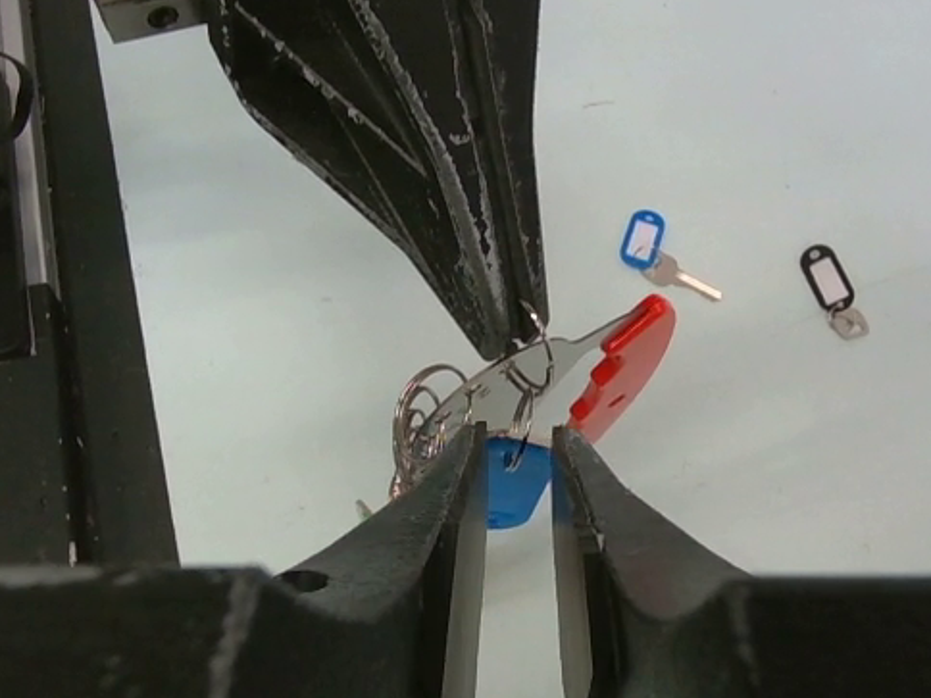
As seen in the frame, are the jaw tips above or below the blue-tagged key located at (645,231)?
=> Below.
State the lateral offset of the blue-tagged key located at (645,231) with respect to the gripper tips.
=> 7.8 centimetres to the right.
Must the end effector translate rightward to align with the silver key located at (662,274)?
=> Yes.
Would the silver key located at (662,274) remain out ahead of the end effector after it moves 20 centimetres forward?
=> Yes.
